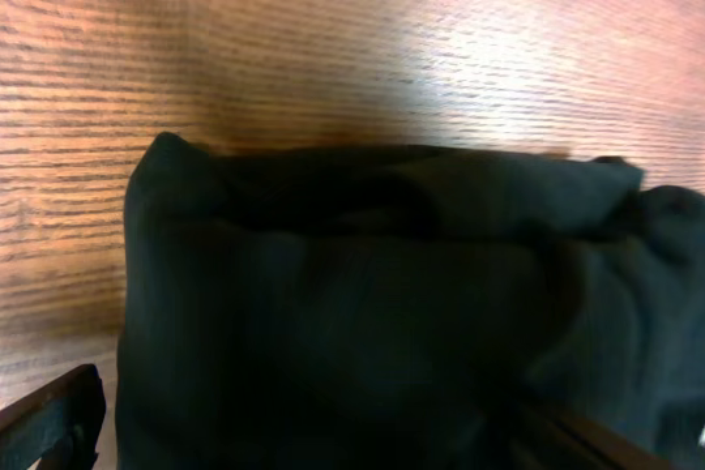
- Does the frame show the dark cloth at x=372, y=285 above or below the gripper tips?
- above
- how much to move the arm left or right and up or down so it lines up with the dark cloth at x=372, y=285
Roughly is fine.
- right by 2 centimetres, up by 2 centimetres
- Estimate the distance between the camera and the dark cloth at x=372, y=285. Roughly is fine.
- 9 centimetres
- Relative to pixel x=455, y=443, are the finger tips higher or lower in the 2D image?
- higher
